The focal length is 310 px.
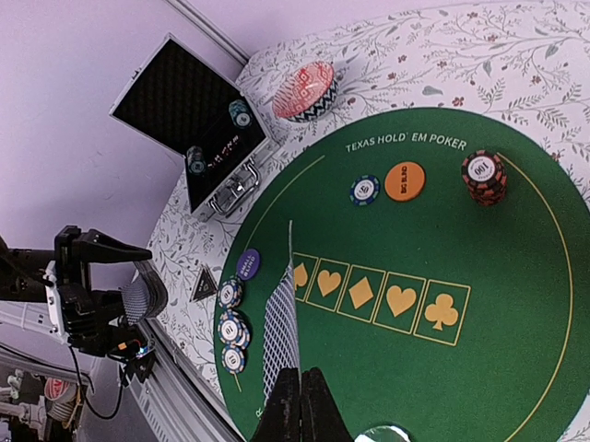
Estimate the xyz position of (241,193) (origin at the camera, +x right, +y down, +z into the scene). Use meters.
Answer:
(-0.096, -0.044, 0.532)

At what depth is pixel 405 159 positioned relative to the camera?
0.351 m

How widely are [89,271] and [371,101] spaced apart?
426 millimetres

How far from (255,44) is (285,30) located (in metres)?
0.132

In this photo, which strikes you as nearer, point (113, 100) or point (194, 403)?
point (194, 403)

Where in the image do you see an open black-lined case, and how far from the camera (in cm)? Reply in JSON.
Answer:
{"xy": [189, 101], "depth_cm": 60.6}

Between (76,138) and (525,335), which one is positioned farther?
(76,138)

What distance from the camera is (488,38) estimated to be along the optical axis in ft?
1.102

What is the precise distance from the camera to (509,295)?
0.225m

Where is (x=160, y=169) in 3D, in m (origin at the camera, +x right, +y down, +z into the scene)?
(-0.355, -0.129, 0.764)

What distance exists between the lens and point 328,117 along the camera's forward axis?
1.558 feet

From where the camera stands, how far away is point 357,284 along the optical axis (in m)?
0.327

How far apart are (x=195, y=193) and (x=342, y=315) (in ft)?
1.299

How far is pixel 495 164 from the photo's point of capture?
0.793ft

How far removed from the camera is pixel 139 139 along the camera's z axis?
0.706 m

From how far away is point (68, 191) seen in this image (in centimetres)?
60.7

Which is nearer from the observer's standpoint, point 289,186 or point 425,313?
point 425,313

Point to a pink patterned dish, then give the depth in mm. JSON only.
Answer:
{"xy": [306, 90], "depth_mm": 505}

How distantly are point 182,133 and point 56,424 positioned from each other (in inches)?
39.10
